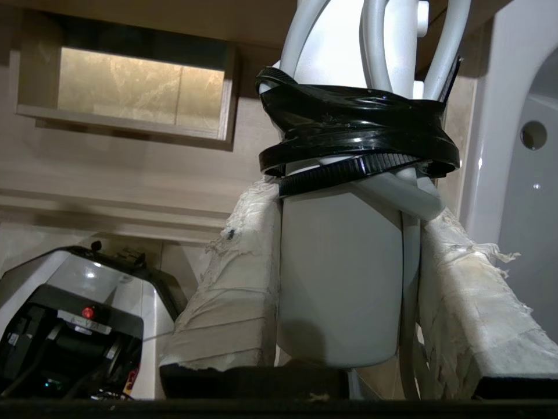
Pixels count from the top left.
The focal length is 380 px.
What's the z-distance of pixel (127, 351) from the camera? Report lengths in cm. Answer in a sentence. The photo places pixel (127, 351) at a depth of 97.4 cm.
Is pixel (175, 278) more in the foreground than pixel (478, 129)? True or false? false
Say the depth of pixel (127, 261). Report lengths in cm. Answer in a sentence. In camera coordinates, pixel (127, 261) has a depth of 99.1 cm.
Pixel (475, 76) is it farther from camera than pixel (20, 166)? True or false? false
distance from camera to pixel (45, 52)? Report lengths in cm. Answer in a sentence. From where the picture was taken, pixel (45, 52) is about 82.5 cm away.
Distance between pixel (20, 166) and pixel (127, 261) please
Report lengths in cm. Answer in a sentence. The vector from pixel (20, 166) to pixel (127, 261) has a length of 31.8 cm.
